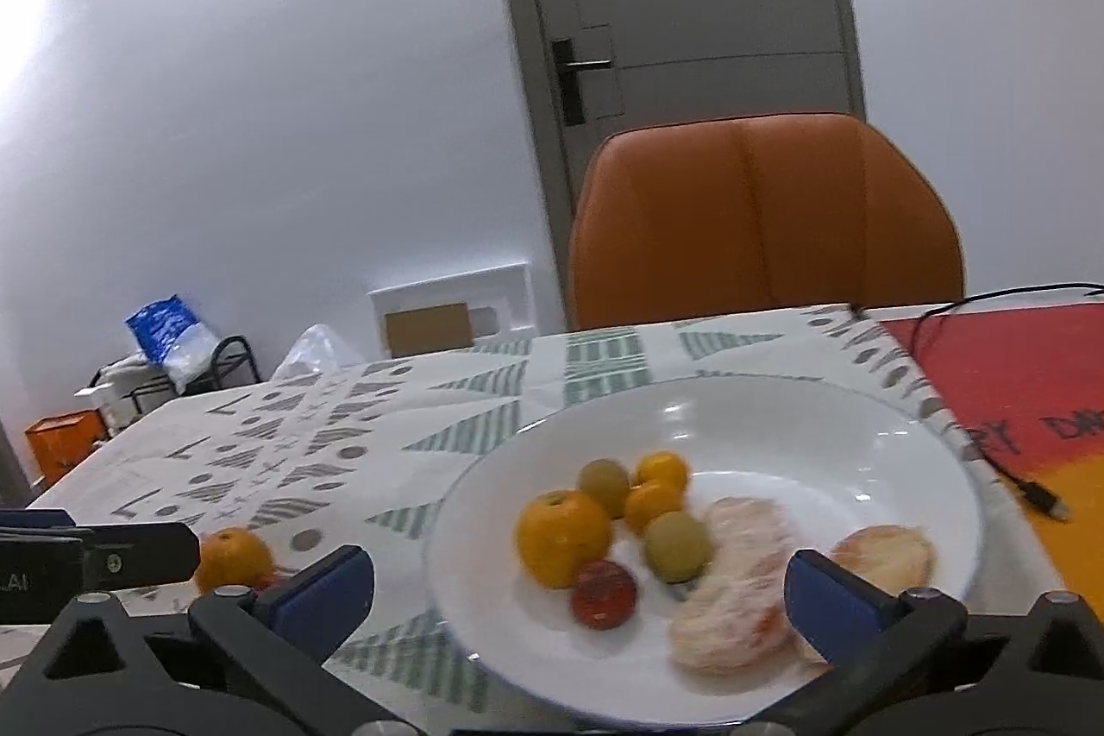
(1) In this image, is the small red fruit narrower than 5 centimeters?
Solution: Yes.
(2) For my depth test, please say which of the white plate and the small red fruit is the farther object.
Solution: white plate
